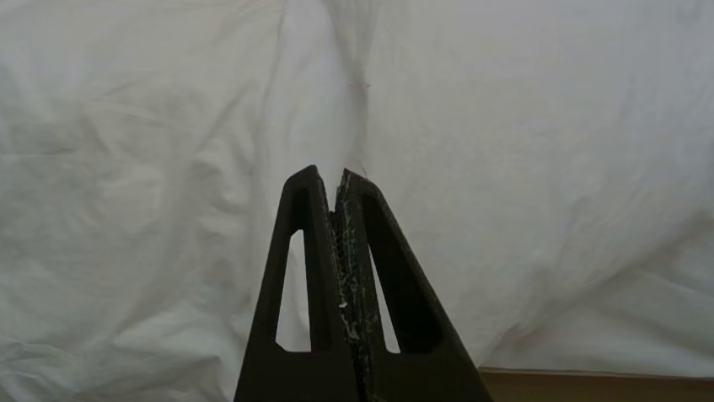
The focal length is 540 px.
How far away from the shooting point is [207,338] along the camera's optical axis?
1.390 feet

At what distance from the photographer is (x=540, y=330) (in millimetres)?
479

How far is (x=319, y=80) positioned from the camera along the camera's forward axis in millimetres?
408

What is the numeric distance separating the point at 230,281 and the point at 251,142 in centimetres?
10.7

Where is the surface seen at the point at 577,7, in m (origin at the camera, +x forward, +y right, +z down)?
(0.384, 0.146, -0.130)

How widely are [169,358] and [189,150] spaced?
16.9cm

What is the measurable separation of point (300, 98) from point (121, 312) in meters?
0.219

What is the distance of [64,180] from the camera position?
402 mm

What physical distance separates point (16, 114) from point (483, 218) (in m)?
0.356

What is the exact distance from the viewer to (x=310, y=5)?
44.4cm

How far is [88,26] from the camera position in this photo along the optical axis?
436 mm

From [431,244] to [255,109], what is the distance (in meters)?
0.162

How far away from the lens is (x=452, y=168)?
0.353 meters

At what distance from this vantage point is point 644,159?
1.202ft

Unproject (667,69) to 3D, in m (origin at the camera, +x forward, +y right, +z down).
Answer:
(0.375, 0.198, -0.085)

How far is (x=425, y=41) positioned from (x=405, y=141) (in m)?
0.072

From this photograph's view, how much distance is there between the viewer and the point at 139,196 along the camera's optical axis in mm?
399

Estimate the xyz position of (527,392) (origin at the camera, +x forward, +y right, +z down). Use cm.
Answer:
(63.7, 19.1, 21.8)
